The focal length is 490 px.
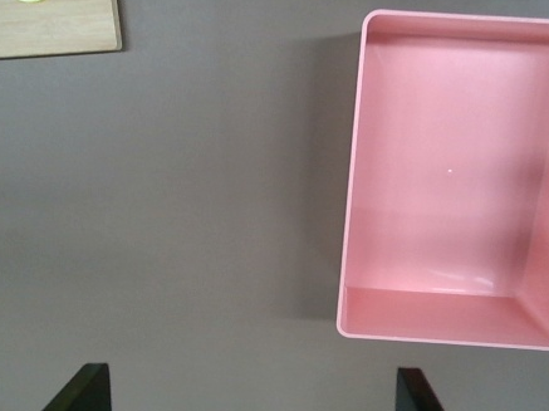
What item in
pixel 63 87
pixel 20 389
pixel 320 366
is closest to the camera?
pixel 63 87

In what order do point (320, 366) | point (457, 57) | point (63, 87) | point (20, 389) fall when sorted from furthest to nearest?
point (20, 389), point (320, 366), point (63, 87), point (457, 57)

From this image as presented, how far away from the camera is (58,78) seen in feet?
1.82

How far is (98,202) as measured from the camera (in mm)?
592

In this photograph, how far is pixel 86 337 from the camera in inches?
25.42

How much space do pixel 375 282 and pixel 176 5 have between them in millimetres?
391

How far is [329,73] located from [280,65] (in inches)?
2.14

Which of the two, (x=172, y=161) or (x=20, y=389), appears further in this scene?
(x=20, y=389)

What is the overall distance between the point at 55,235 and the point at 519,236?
0.56 m

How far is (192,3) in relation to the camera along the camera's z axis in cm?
52.1

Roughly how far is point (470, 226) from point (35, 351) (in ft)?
1.91

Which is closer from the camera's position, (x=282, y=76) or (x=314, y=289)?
(x=282, y=76)

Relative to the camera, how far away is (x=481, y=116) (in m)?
0.53

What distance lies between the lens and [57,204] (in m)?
0.60

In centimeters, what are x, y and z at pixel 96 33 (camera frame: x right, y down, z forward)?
(-19.4, -18.8, 53.0)

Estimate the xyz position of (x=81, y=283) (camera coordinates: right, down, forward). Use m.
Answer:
(-0.245, 0.099, 0.624)

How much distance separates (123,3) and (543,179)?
1.664 ft

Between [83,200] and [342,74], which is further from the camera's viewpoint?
[83,200]

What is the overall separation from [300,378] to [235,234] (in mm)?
215

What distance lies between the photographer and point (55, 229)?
0.61 metres

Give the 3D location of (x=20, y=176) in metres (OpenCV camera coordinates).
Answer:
(-0.305, -0.035, 0.591)

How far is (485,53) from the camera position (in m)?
0.51

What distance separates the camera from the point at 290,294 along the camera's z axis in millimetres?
607
